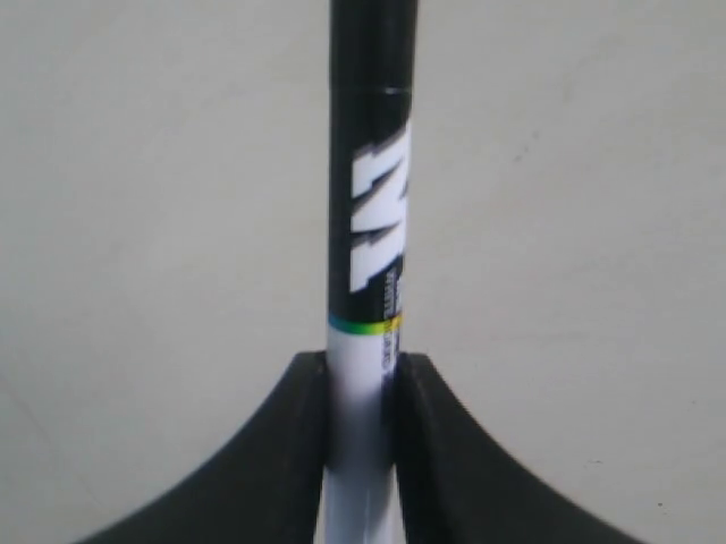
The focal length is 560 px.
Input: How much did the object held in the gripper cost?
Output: Can't tell from the photo.
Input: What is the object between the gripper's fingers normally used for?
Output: It looks like a marker, which is normally used for writing or drawing.
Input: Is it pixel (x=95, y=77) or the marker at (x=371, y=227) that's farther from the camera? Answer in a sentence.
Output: As for pixel (x=95, y=77) and the marker at (x=371, y=227), the farther away is pixel (x=95, y=77).
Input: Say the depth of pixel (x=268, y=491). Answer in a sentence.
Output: Pixel (x=268, y=491) appears at a camera distance of 0.068 m.
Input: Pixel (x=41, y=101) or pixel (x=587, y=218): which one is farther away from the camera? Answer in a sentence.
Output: Between pixel (x=587, y=218) and pixel (x=41, y=101), the one that lies farther from the camera is pixel (x=41, y=101).
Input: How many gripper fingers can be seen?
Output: Two.
